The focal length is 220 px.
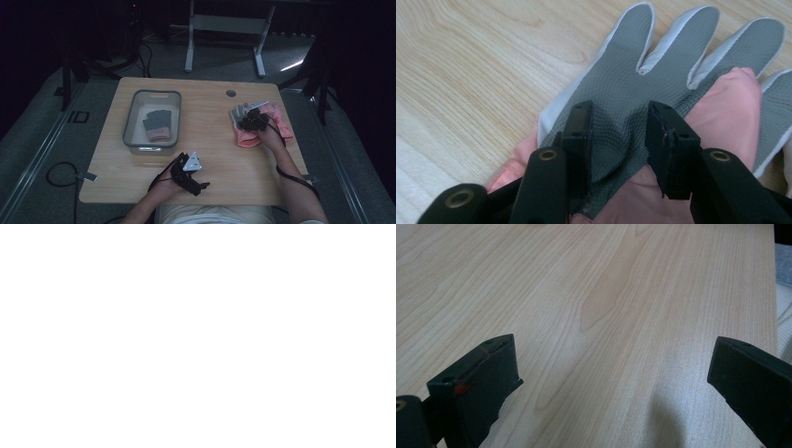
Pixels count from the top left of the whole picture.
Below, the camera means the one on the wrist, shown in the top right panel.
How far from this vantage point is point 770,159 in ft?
0.338

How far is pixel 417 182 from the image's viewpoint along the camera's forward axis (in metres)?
0.114

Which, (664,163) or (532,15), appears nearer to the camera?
(664,163)

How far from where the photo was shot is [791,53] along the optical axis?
15.9 centimetres

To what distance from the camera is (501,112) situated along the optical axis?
12.9 centimetres

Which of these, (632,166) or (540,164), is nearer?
(540,164)

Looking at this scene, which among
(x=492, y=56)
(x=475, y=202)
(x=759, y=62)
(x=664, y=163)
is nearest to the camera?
(x=475, y=202)

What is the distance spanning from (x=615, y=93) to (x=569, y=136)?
0.161ft

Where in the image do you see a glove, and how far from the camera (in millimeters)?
(627,79), 120 millimeters

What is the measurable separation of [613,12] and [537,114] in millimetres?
92

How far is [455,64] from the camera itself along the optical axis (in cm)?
13.8

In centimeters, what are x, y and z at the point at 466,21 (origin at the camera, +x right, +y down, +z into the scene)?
(-8.6, -6.1, 14.9)

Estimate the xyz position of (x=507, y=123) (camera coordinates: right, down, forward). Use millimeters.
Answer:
(-49, 6, 127)

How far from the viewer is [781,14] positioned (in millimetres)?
172

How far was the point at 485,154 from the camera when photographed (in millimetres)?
121

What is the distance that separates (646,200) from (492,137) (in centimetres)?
8.7

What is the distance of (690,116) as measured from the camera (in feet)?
0.375

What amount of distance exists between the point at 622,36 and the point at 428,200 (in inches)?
5.02
